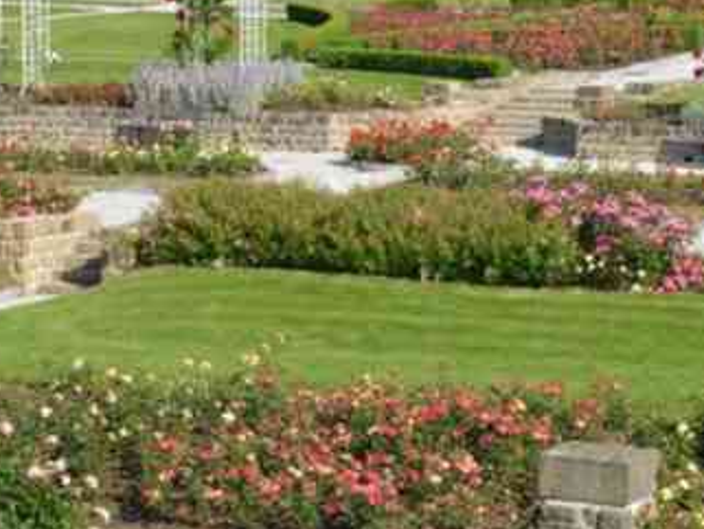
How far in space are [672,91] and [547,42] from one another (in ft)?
10.5

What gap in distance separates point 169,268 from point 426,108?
458 inches

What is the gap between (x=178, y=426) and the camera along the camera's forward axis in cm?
1342

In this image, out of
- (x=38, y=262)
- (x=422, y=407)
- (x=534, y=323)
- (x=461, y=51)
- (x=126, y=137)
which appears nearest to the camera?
(x=422, y=407)

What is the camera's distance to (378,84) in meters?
33.6

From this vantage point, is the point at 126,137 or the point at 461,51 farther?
the point at 461,51

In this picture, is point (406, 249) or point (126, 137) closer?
point (406, 249)

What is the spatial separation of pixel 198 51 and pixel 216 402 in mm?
17158

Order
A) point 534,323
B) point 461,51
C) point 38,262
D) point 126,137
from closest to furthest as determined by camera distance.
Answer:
1. point 534,323
2. point 38,262
3. point 126,137
4. point 461,51

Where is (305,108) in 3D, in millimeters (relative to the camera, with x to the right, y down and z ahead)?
(-578, -1962, 29149)

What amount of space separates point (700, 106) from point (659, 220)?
9.95 m

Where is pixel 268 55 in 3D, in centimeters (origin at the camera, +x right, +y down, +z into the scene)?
(-133, -334, 3704)

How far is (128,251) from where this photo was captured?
19932 mm

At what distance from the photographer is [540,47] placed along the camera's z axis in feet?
114

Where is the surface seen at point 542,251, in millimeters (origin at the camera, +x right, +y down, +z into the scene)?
(1485, -106, 18245)

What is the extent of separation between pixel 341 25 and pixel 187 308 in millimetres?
22343

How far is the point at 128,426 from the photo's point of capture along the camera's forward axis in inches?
533

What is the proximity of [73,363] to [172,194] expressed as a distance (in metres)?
4.44

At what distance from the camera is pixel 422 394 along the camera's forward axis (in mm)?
13571

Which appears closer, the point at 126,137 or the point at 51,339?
the point at 51,339

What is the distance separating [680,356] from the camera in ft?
52.2

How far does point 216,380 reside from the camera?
47.0 feet

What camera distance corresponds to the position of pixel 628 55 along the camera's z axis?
36.9 m
